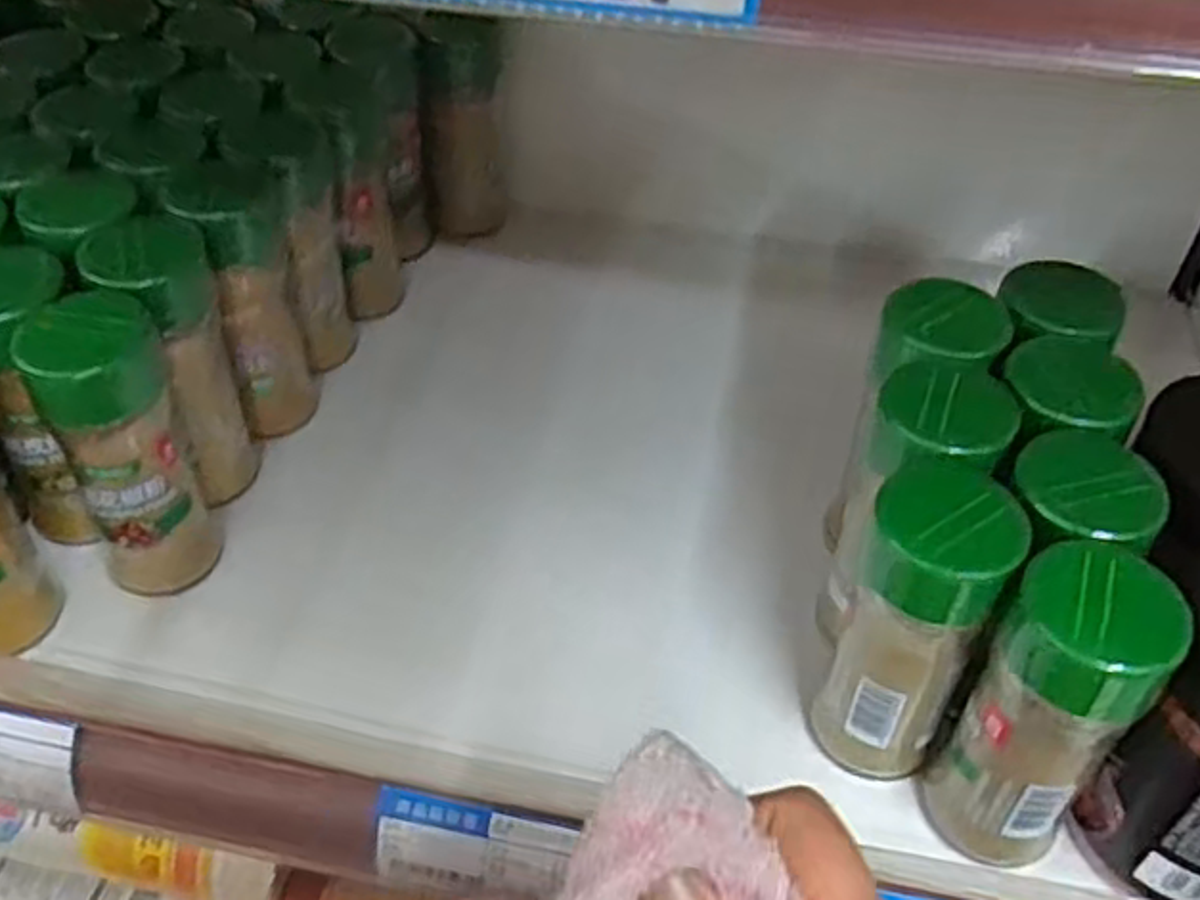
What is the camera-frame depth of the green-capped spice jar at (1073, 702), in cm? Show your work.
Edge pixels: (1133, 551), (979, 863)
Real span parallel to the image plane ≈ 9.7 cm
Span in the image = √((1133 - 979)² + (863 - 551)²) = 348 px
Focal length ≈ 1110 px
Distance = focal length × real span / span in the image = 1110 × 9.7 / 348 = 30.9 cm
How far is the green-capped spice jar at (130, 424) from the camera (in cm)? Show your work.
Edge pixels: (62, 297), (195, 586)
Real span parallel to the image plane ≈ 10.9 cm
Span in the image = √((195 - 62)² + (586 - 297)²) = 318 px
Distance = focal length × real span / span in the image = 1110 × 10.9 / 318 = 38.0 cm
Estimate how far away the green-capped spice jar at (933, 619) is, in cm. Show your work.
Edge pixels: (982, 471), (833, 762)
Real span parallel to the image plane ≈ 9.7 cm
Span in the image = √((982 - 833)² + (762 - 471)²) = 327 px
Distance = focal length × real span / span in the image = 1110 × 9.7 / 327 = 32.9 cm
